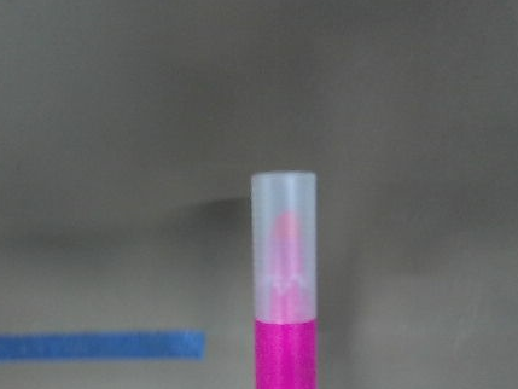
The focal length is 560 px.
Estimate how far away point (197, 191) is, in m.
0.17
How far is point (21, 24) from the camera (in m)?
0.16
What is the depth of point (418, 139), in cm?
14.9
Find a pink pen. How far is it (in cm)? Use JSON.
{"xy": [283, 195], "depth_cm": 14.0}
